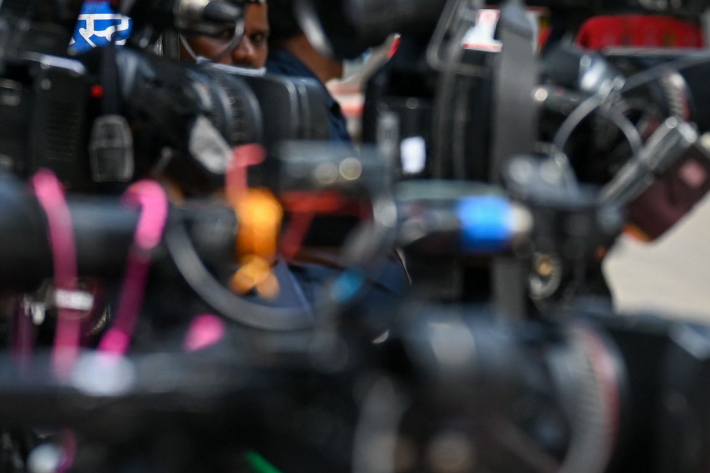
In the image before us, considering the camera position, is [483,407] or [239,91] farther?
[239,91]

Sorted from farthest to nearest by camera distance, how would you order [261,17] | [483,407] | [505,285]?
[261,17], [505,285], [483,407]

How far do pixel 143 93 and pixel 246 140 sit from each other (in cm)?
13

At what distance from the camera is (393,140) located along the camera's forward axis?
376 cm

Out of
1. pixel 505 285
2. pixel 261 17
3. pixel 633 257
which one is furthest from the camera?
pixel 633 257

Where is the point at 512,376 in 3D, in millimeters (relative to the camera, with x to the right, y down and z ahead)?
(133, 118, 2937)

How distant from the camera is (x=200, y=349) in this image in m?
3.20

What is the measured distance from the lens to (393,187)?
3.36 m

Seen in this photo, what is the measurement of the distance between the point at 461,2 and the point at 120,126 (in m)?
0.41

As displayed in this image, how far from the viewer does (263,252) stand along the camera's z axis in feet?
10.9

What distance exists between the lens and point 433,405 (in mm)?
2875

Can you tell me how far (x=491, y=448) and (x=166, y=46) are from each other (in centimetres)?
353

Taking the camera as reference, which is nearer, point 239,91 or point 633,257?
point 239,91

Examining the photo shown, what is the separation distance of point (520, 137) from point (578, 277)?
0.16 meters

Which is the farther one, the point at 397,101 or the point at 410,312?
the point at 397,101

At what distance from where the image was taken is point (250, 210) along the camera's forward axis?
3337 mm

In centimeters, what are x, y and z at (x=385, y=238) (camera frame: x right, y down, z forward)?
(3, 0, 315)

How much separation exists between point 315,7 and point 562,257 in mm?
1158

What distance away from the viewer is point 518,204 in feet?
10.8

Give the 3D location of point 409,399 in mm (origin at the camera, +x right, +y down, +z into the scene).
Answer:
(46, 137, 2932)

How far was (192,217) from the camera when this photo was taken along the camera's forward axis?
10.9 ft

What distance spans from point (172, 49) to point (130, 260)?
3.15 metres

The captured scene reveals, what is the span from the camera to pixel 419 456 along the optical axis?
9.69ft
